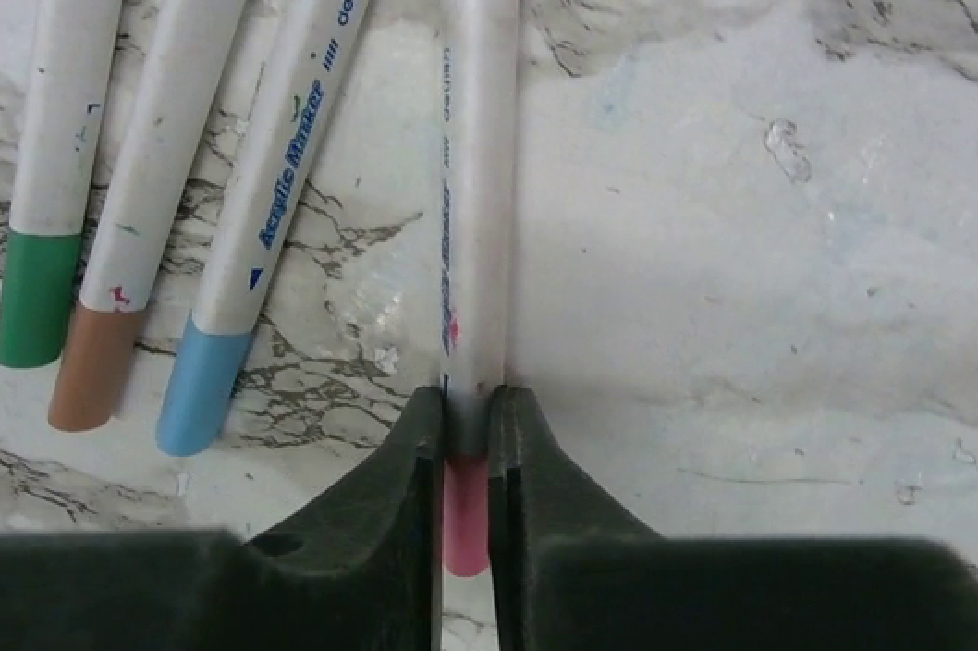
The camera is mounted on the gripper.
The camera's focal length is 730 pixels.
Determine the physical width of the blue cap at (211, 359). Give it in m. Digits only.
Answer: 0.013
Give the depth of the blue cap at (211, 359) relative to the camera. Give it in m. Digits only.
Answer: 0.144
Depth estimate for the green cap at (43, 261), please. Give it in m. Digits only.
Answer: 0.142
